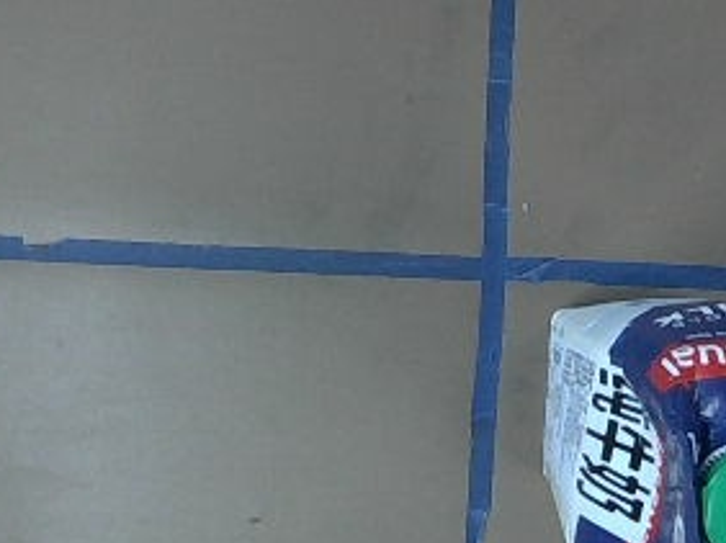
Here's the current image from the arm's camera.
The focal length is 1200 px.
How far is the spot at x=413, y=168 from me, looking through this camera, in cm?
48.6 cm
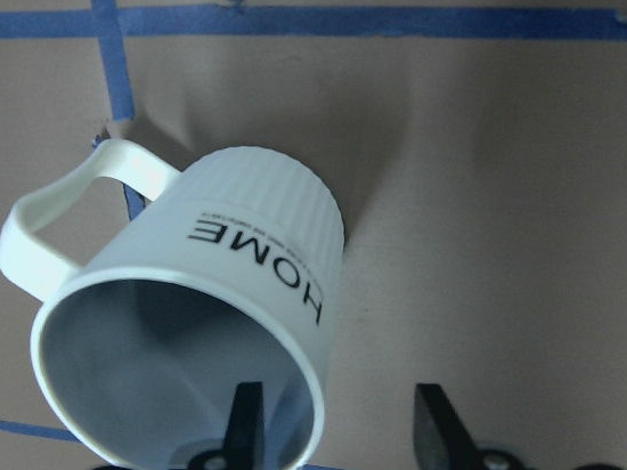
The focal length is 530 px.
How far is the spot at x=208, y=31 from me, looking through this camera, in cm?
18.8 cm
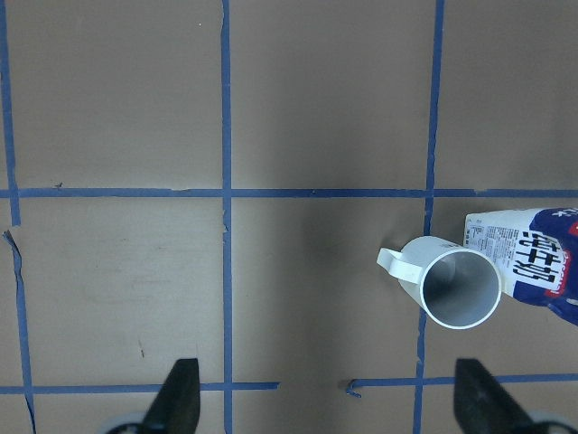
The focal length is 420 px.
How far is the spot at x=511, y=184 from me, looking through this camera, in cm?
50.5 cm
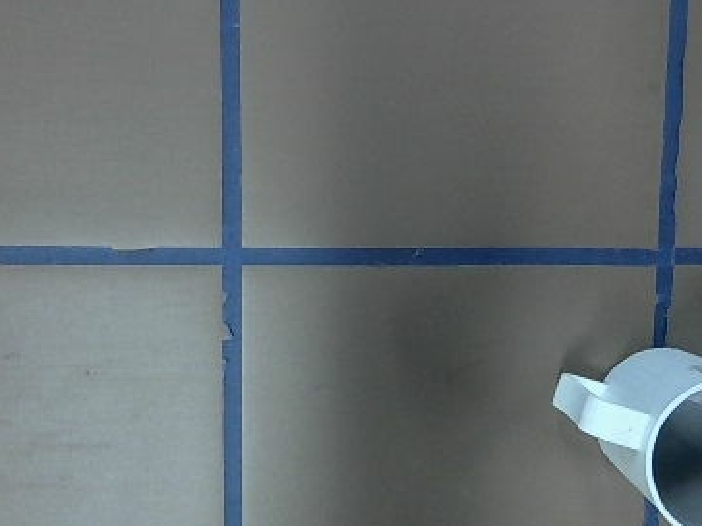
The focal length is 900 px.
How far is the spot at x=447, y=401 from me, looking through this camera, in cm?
49.9 cm
